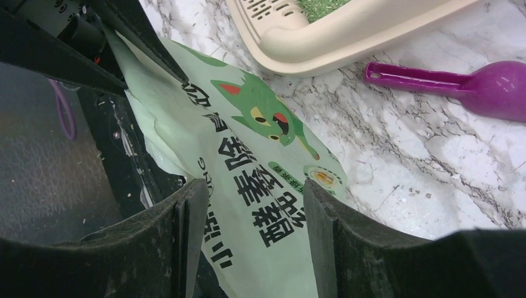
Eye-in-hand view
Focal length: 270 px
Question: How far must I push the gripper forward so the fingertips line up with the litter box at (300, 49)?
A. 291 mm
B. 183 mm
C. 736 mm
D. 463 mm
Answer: B. 183 mm

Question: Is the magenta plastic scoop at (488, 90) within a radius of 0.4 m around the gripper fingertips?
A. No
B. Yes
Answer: B. Yes

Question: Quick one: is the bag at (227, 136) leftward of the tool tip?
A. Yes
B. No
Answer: A. Yes

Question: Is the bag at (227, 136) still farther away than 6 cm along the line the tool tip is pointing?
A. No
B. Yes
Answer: A. No

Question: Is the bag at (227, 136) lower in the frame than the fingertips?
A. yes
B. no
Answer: B. no

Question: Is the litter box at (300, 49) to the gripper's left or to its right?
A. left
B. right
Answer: B. right

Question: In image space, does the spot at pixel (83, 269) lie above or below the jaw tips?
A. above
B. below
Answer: B. below

